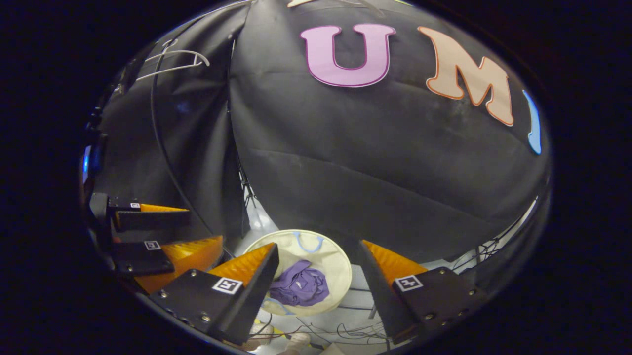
Operator: Okay, the black cloth wall seen at (x=370, y=162) versus the point at (x=357, y=221): which one's closer to the camera?
Robot: The black cloth wall seen at (x=370, y=162).
Operator: At what distance from the camera does the point at (x=362, y=228) appear?
Robot: About 57.2 cm.
Operator: which of the point at (x=264, y=109) and the point at (x=377, y=268) does the camera see from farther away
Robot: The point at (x=264, y=109).
Operator: distance the point at (x=338, y=84) and the black cloth wall seen at (x=370, y=162)
Robot: About 27.4 cm.
Operator: what is distance of the point at (x=346, y=211) to the camera
Robot: About 56.0 cm.
Operator: hey which is further back, the point at (x=353, y=180) or the point at (x=338, y=84)
Robot: The point at (x=353, y=180).
Operator: what's the real distance the point at (x=264, y=109) to the point at (x=357, y=221)
Robot: About 57.8 cm.
Operator: How far is it from the point at (x=377, y=268) over to the point at (x=362, y=228)?
Robot: About 51.6 cm.
